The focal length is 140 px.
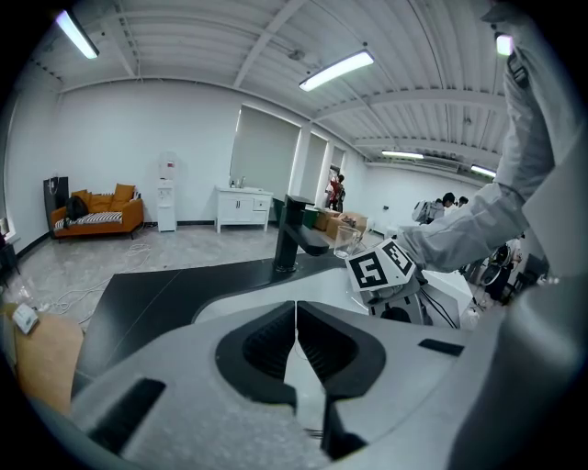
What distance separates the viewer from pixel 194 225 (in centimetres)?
229.1

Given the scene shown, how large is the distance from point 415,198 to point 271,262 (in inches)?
201.41

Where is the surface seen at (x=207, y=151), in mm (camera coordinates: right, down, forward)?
(-1538, -1464, 2008)

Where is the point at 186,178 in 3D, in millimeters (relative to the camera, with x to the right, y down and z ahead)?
(-1883, -973, 1962)

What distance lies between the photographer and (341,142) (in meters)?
3.604

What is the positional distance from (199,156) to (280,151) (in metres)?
1.692

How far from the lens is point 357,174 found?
446.8 centimetres

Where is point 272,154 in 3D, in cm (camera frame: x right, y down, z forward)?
(-46.9, -174.8, 277.6)

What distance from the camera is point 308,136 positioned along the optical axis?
2.945 metres

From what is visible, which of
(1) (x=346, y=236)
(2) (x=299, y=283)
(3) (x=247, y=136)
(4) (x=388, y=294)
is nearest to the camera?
(4) (x=388, y=294)

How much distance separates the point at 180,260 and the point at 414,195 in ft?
18.872

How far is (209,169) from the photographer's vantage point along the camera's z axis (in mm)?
2152

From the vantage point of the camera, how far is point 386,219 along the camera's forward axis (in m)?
4.320

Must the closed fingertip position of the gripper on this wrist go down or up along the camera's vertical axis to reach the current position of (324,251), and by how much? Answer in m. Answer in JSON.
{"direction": "up", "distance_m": 0.027}

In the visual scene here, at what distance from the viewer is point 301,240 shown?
0.217 meters

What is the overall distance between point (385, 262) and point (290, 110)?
12.017ft

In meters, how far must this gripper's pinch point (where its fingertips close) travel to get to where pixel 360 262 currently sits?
0.132

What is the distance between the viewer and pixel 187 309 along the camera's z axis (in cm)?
16.6

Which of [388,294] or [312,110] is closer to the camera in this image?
[388,294]

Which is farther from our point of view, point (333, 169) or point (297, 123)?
point (333, 169)

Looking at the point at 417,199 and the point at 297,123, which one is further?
the point at 417,199

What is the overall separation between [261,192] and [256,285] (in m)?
2.382

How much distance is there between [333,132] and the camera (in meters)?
3.047

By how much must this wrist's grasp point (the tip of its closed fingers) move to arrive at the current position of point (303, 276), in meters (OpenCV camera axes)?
(0.016, 0.050, 0.215)

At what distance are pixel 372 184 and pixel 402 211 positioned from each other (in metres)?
1.486

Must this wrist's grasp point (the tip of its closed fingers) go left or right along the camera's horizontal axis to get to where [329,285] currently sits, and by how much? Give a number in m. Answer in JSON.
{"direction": "right", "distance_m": 0.097}

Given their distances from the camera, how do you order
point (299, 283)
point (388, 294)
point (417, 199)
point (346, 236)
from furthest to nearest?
point (417, 199) > point (346, 236) > point (299, 283) > point (388, 294)
